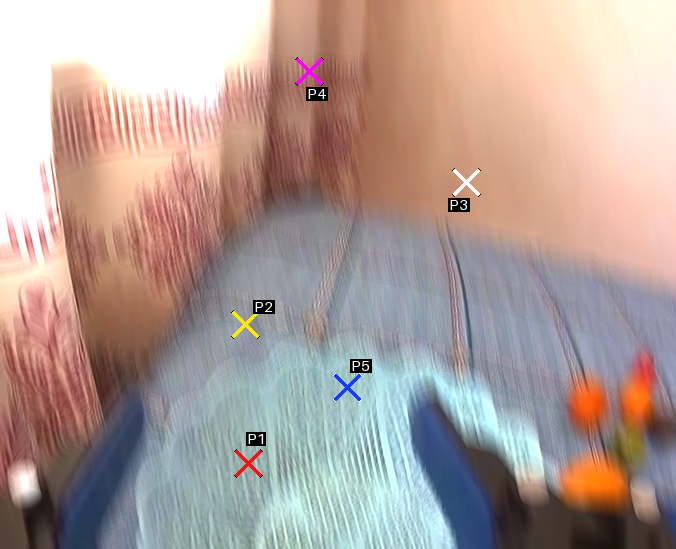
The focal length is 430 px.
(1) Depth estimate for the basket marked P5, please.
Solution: 26.2 centimeters
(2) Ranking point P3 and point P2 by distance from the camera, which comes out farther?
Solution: Point P3
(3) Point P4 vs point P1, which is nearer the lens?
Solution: Point P1
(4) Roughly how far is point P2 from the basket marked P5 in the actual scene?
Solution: 11.6 centimeters
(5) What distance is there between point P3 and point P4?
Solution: 68.6 centimeters
